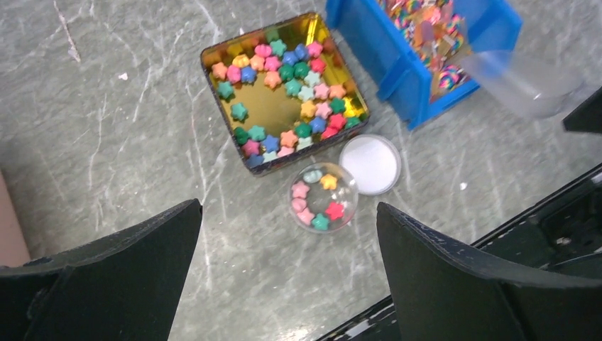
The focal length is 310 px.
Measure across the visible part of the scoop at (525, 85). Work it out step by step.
True span ≈ 6.1 cm
Edge pixels: (517, 114), (533, 58)
Apparent span = √((533 − 517)² + (114 − 58)²) = 58 px
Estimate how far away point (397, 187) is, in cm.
42.5
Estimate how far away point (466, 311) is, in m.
0.069
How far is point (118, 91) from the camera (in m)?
0.422
